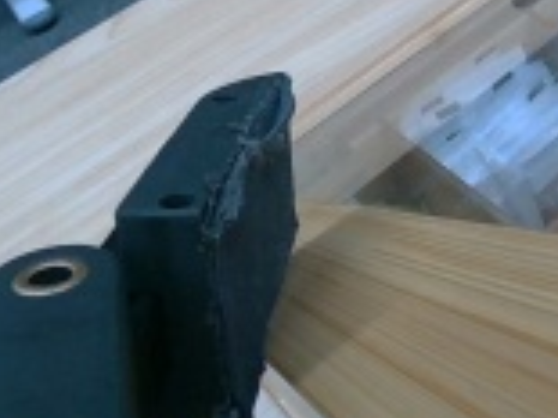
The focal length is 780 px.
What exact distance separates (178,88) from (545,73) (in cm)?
21.0

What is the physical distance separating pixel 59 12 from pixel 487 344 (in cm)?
174.3

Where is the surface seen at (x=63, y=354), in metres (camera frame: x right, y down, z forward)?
(-0.018, 0.012, 0.071)

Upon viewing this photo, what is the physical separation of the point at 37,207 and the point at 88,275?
1.038 feet

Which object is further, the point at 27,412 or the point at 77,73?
the point at 77,73

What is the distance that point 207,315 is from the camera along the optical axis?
0.089 meters

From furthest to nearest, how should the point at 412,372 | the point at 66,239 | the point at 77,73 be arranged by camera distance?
the point at 77,73
the point at 66,239
the point at 412,372

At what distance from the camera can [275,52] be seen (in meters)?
0.405

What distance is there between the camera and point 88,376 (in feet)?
0.224

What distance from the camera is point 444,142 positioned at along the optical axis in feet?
0.826

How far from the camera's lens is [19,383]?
0.068 meters

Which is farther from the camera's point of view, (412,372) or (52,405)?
(412,372)

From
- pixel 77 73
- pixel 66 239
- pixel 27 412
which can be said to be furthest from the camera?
pixel 77 73

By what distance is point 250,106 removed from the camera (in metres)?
0.109

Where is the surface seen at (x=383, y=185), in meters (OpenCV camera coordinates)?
(0.033, -0.007, 0.245)

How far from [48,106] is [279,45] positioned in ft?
0.405

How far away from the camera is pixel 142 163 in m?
0.383

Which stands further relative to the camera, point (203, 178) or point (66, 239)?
point (66, 239)

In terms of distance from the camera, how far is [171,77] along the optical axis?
16.38 inches

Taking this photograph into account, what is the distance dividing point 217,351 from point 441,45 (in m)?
0.196

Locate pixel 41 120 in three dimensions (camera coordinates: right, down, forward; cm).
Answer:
(-11.8, -4.6, 42.3)

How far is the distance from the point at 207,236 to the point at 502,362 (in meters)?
0.034

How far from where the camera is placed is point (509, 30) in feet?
0.866
